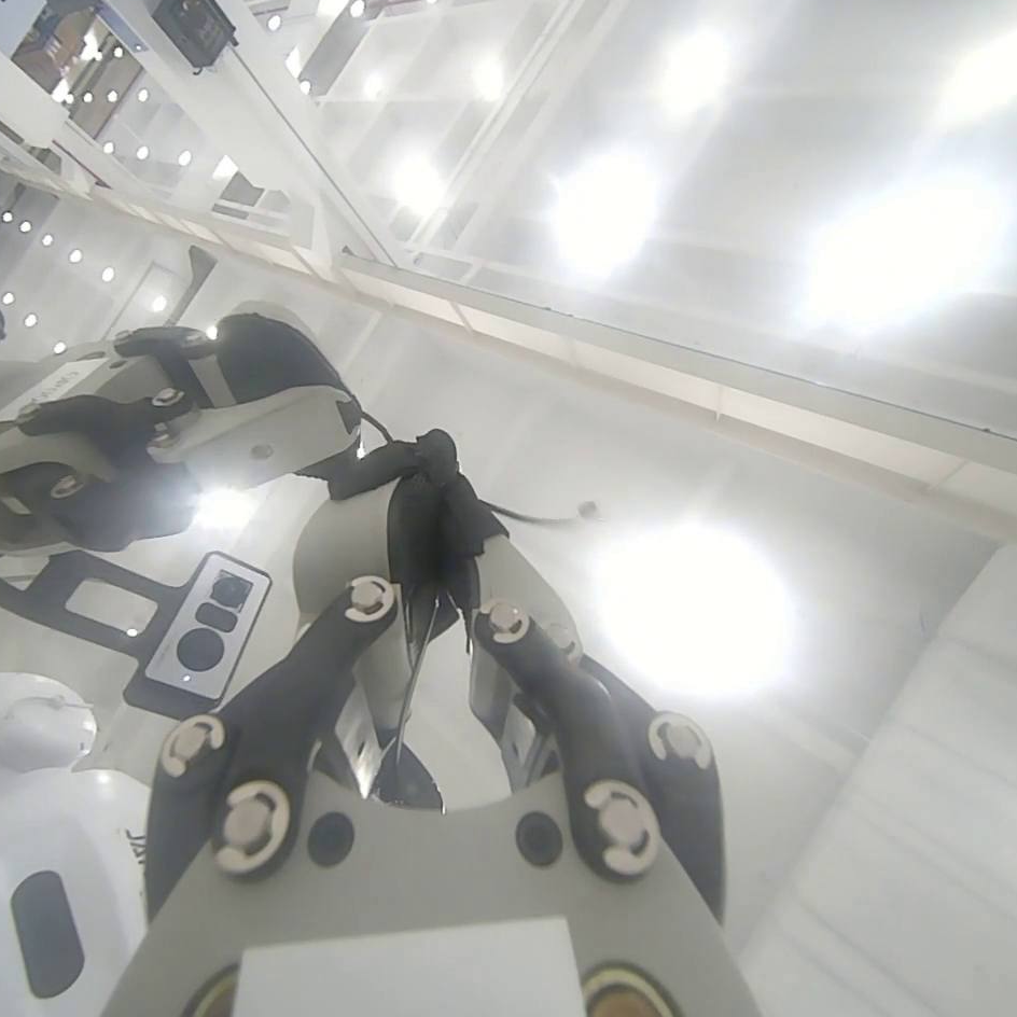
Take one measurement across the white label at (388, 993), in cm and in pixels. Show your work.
Actual size ≈ 3.6 cm
Opposite edges: (237, 993), (581, 993)
Apparent size = 581 − 237 = 344 px
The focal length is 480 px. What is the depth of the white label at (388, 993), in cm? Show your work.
Depth = focal length × actual size / apparent size = 480 × 3.6 / 344 = 5.0 cm
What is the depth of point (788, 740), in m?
2.123
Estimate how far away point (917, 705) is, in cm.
178.9
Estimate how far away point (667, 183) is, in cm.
329.8
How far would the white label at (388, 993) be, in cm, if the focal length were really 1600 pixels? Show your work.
Depth = focal length × actual size / apparent size = 1600 × 3.6 / 344 = 16.7 cm
